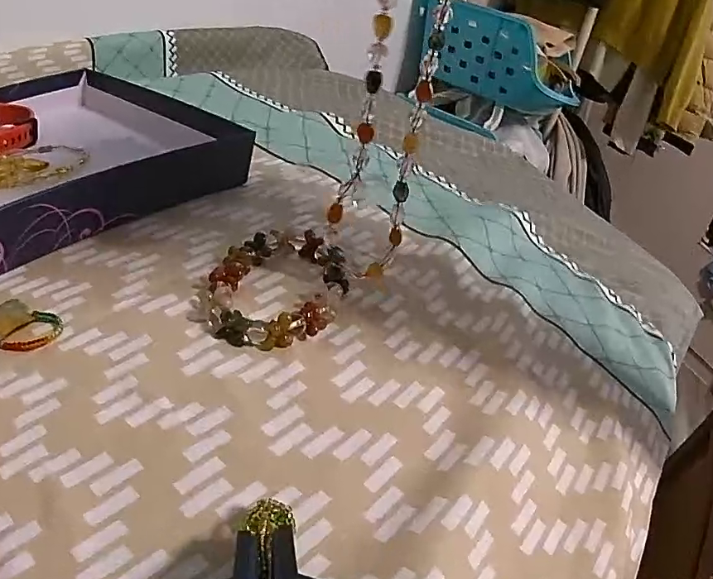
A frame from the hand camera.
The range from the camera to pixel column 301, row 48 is 24 in.
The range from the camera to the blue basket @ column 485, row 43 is 32 in.
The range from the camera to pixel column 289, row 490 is 5 in.
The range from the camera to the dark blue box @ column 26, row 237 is 7 in.
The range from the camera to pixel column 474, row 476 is 6 in.
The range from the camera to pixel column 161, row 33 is 18 in.
